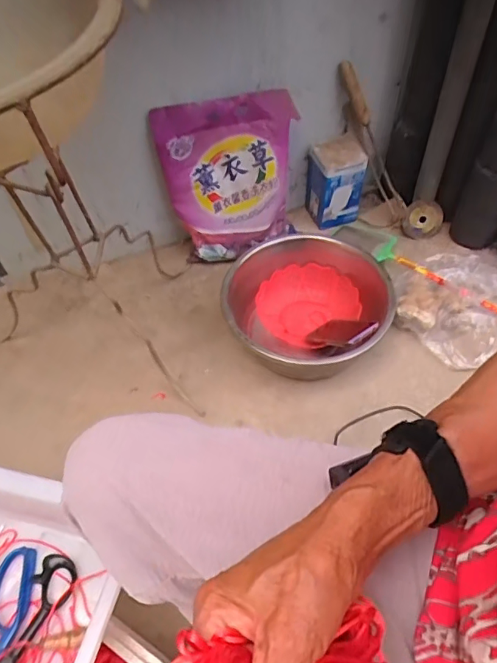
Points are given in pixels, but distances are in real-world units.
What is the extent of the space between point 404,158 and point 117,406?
2.680 feet

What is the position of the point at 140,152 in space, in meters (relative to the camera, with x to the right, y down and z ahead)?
(-0.224, -0.372, 1.004)

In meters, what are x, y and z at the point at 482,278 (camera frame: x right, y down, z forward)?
(0.461, -0.105, 0.954)

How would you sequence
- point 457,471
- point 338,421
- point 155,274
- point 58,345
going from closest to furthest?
point 457,471, point 338,421, point 58,345, point 155,274

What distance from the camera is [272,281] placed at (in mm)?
1040

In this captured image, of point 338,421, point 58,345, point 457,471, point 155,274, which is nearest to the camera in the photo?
point 457,471

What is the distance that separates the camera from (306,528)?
26.0cm

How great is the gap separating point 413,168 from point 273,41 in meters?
0.432

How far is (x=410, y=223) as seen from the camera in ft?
3.703

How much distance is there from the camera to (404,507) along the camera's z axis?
0.275 metres

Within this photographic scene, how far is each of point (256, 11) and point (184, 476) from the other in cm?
84.6

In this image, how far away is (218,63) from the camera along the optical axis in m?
0.943

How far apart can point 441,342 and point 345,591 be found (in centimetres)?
78.0

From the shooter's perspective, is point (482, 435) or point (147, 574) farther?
point (147, 574)

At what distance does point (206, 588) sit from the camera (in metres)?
0.255

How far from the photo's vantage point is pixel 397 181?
44.77 inches

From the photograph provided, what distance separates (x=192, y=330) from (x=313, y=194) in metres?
0.453

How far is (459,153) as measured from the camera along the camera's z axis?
97.9cm

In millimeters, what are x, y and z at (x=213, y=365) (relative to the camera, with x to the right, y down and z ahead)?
(-70, 69, 971)

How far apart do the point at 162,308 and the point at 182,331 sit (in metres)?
0.086

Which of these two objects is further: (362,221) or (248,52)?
(362,221)

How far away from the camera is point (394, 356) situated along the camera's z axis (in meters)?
0.958

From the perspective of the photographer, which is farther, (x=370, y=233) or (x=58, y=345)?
(x=370, y=233)
